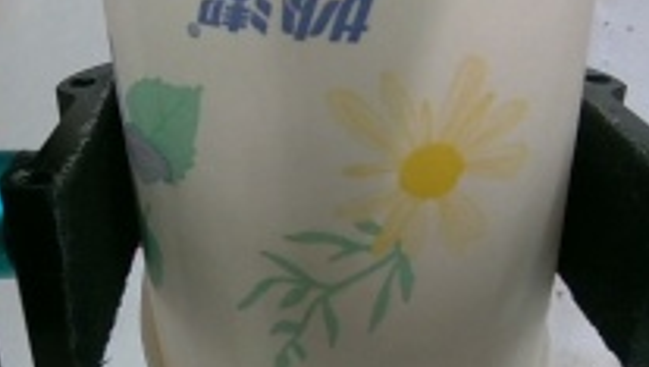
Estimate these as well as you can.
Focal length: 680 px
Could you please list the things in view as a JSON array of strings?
["white paper cup with a printed floral design", "two black gripper jaws", "teal object at the left edge", "pale background surface"]
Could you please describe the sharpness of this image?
Soft and slightly blurry.
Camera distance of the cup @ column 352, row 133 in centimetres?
7.2 cm
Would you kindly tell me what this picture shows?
A pale paper cup printed with a yellow flower, green leaves and upside-down blue lettering sits between two black gripper jaws.
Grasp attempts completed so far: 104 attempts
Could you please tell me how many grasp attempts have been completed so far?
So far, 104 grasp attempts have been completed.
